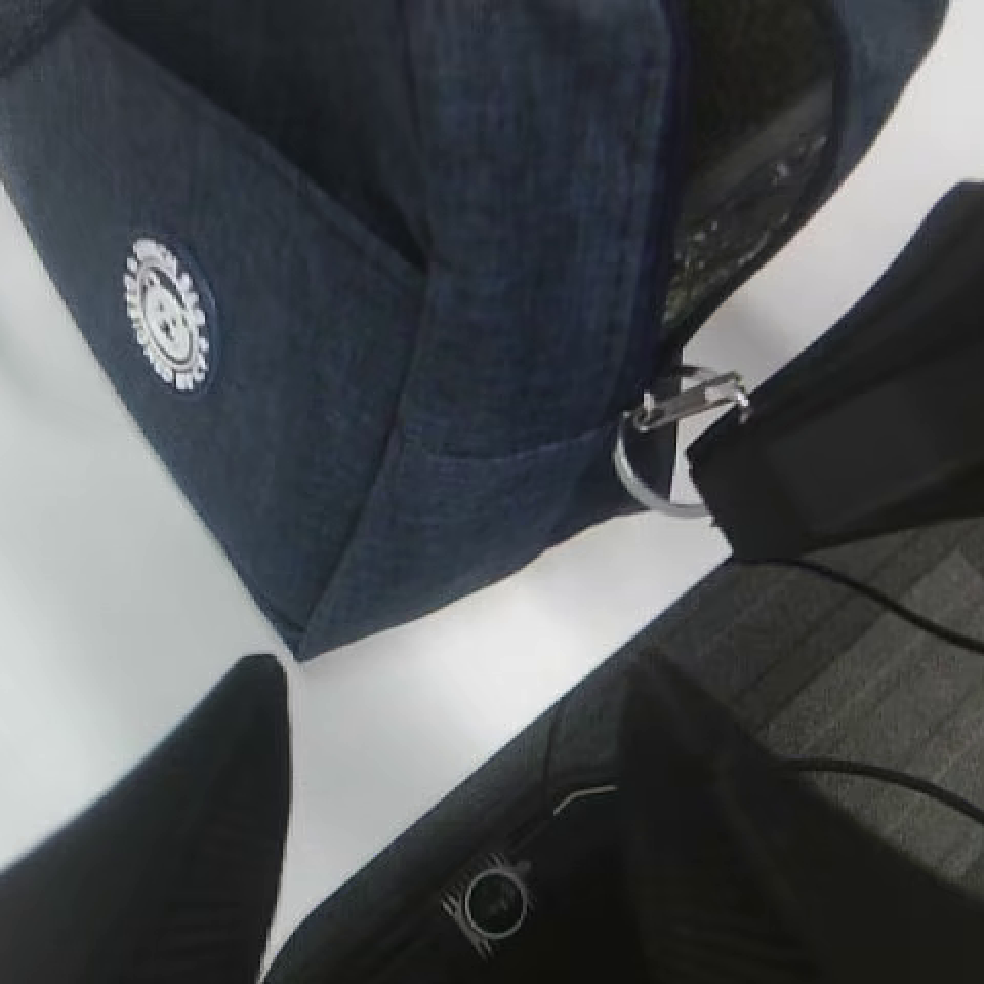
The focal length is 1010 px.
**Question:** What planar nudge makes the fingers point straight at the round white logo?
[A] right 6.6 centimeters and down 2.1 centimeters
[B] left 6.6 centimeters and up 2.1 centimeters
[C] left 6.6 centimeters and down 2.1 centimeters
[D] right 6.6 centimeters and up 2.1 centimeters
**Answer:** [B] left 6.6 centimeters and up 2.1 centimeters

**Question:** Along the gripper's pointing direction, how far is the fingertip plane from the round white logo?
[A] 12.9 centimeters
[B] 44.6 centimeters
[C] 82.7 centimeters
[D] 24.0 centimeters
**Answer:** [A] 12.9 centimeters

